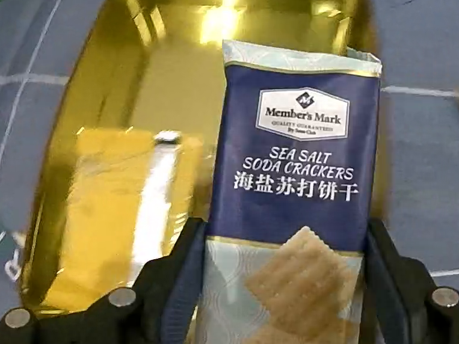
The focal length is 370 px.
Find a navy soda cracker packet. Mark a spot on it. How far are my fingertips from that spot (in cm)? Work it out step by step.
Where the fingertips would meet: pixel (282, 222), depth ≈ 13.1 cm
Navy soda cracker packet: pixel (281, 304), depth ≈ 10.0 cm
Forward = object depth - fingertip depth = 10.0 - 13.1 = -3.1 cm
Right of the fingertips ≈ 0.0 cm
Down from the fingertips ≈ 1.8 cm
Total distance = √(forward² + right² + down²) = √((-3.1)² + 0.0² + 1.8²) = 3.6 cm
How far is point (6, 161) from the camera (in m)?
0.211
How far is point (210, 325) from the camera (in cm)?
9.9
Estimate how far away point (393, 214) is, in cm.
21.1
